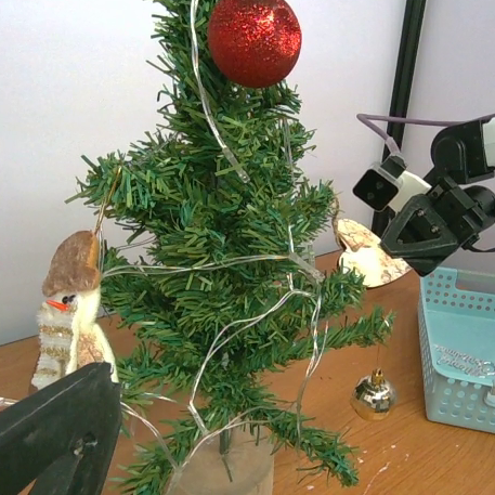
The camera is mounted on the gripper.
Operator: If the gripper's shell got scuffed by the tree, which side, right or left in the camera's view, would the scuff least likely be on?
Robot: right
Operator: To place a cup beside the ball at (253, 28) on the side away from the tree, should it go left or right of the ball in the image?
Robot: right
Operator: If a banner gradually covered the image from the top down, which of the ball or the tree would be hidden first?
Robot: the ball
